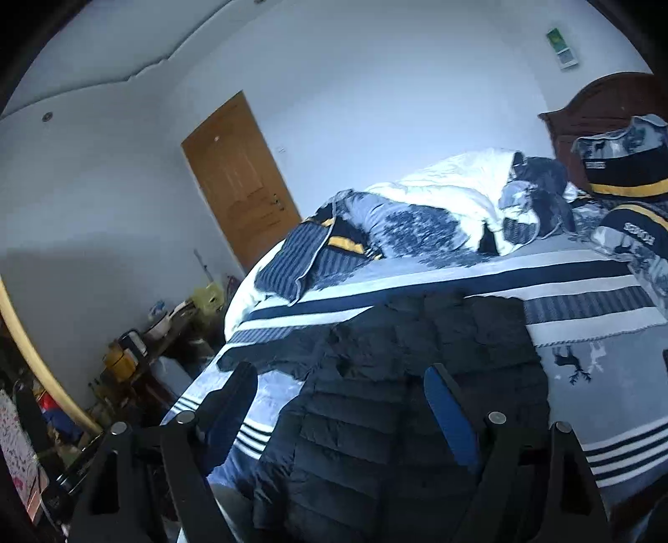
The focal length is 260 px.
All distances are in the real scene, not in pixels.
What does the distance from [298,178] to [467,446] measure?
7.813ft

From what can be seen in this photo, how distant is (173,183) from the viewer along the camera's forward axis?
2122 mm

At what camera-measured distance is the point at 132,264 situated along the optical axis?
168.3 cm

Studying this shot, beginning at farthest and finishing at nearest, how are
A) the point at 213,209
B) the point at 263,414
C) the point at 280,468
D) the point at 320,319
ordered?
the point at 213,209 > the point at 320,319 > the point at 263,414 > the point at 280,468

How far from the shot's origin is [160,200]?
77.65 inches

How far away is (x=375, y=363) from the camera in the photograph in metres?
0.553

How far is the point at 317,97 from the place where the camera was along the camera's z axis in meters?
1.683

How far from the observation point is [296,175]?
2.133 metres

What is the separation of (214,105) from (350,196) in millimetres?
2023

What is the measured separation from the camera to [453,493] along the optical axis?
0.257 metres

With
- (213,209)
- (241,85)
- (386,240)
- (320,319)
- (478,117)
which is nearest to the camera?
(320,319)

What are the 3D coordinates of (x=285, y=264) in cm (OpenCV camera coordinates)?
(-24.9, -14.0, 120.6)

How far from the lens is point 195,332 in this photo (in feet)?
5.793

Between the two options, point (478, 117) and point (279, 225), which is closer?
point (478, 117)

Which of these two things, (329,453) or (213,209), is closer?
(329,453)

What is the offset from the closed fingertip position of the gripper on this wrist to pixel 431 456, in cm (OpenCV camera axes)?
(14.6, 21.8, 19.6)

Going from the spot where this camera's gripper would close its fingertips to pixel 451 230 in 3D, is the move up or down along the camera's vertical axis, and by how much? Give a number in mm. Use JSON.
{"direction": "up", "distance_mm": 285}

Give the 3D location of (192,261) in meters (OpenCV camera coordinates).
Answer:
(-1.465, -0.326, 2.280)

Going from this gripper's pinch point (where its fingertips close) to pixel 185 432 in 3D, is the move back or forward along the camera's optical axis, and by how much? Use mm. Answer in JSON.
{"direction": "back", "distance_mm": 65}

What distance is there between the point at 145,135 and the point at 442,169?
9.398 ft

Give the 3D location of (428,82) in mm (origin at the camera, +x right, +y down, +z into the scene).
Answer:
(707, -1646, 1394)

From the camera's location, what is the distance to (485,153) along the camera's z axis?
92.4 cm

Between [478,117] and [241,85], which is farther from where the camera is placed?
[241,85]

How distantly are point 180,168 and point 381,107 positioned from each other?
2164 millimetres

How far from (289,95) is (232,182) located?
1.066 metres

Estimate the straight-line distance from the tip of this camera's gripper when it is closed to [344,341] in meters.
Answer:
0.550

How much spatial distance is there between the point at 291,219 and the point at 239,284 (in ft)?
3.354
